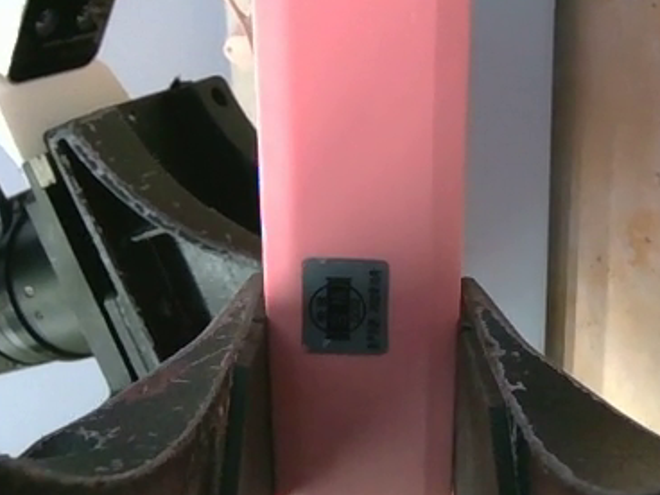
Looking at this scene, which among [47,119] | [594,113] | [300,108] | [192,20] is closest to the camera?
[300,108]

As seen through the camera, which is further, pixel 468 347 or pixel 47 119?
pixel 47 119

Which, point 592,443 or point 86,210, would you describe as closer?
point 592,443

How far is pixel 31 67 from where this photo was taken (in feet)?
0.81

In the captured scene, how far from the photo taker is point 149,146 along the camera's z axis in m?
0.25

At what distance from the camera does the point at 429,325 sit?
4.63 inches

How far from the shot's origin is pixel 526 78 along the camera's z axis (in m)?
0.19

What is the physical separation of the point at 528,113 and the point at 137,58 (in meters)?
0.61

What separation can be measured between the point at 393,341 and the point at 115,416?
42mm

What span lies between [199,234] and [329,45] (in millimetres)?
120

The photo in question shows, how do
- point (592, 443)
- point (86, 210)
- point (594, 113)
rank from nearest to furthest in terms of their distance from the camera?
point (592, 443)
point (594, 113)
point (86, 210)

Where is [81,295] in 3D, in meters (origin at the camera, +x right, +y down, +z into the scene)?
(-0.074, 0.014, 0.239)

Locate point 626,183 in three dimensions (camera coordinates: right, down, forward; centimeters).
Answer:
(6.9, -1.5, 17.3)

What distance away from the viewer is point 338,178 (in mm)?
114

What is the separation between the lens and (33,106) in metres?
0.25

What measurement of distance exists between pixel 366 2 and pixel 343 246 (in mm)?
36

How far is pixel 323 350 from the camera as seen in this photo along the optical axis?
0.11 meters

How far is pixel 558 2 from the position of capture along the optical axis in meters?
0.19

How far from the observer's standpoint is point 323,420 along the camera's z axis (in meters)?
0.08

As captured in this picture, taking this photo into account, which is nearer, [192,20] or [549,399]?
[549,399]

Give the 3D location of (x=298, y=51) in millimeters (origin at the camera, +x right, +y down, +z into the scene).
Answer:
(-4, -28, 109)

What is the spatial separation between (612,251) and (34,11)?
181 millimetres

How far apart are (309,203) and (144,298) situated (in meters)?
0.13
